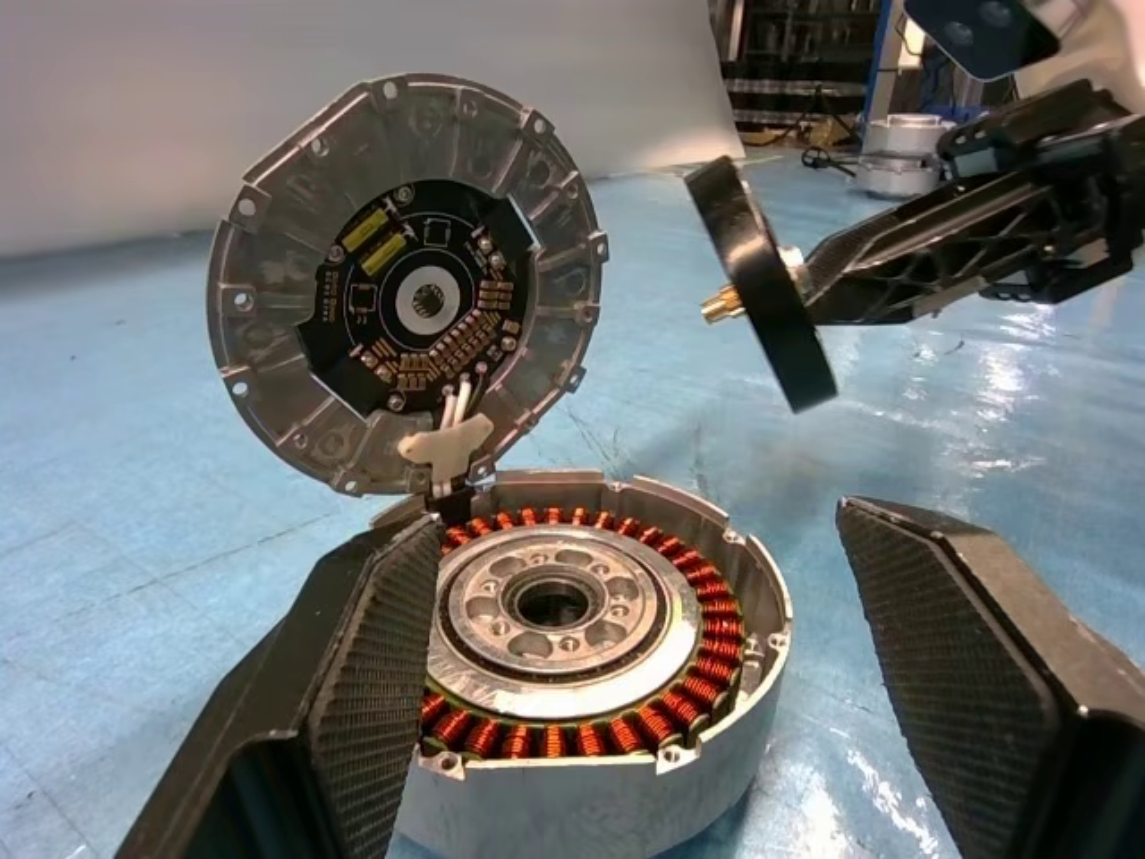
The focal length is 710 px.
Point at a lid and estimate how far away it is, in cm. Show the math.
Pixel: (407, 258)
Edge pixels: (257, 434), (554, 136)
Span in the image = √((554 - 257)² + (434 - 136)²) = 421 px
Physical span ≈ 8.7 cm
Distance from the camera = focal length × physical span / span in the image = 710 × 8.7 / 421 = 14.7 cm
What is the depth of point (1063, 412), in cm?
30.3
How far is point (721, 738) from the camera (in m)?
0.107
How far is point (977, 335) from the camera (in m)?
0.394
